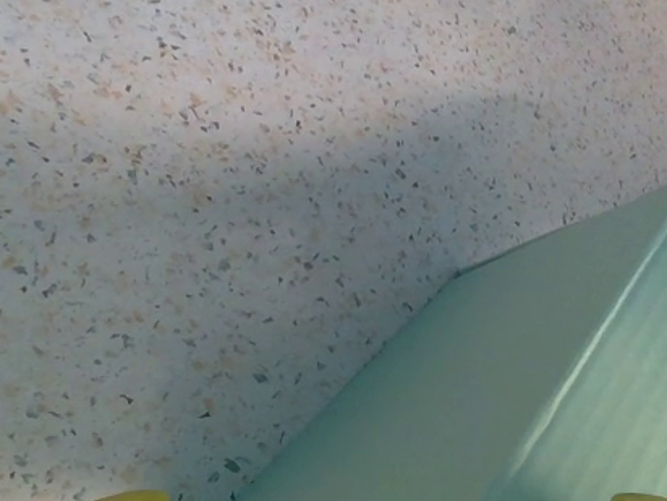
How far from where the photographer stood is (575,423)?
0.343 ft

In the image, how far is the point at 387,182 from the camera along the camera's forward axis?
237 mm

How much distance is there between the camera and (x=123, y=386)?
0.17m

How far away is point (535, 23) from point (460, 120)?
0.10m

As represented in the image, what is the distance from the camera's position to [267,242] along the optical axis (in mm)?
202

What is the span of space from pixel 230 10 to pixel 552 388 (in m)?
0.17

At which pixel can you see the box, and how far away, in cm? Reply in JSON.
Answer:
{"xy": [590, 394], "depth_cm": 10.9}

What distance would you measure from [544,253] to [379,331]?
6.2 cm

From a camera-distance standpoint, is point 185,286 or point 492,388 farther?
point 185,286

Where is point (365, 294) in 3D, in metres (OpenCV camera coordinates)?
(0.011, 0.015, 0.217)

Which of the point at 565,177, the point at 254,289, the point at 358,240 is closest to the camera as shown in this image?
the point at 254,289

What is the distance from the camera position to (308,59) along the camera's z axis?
0.23 meters

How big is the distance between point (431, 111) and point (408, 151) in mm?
26

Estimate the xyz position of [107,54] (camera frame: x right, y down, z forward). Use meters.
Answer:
(-0.065, -0.057, 0.192)

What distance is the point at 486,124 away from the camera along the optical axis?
0.917 ft

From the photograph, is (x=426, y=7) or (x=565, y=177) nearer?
(x=426, y=7)

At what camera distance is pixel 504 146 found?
28.3 centimetres

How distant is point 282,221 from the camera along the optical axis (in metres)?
0.21
